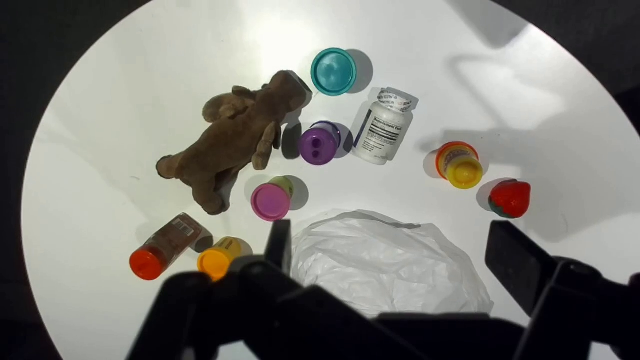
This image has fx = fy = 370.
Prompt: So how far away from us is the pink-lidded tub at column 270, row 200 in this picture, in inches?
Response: roughly 18.2 in

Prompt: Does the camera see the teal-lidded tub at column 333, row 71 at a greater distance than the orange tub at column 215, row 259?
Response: no

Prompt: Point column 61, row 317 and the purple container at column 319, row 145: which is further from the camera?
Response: point column 61, row 317

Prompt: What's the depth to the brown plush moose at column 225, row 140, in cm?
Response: roughly 44.1 cm

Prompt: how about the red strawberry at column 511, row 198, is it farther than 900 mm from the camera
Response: no

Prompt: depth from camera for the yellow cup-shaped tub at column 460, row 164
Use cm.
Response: roughly 40.3 cm

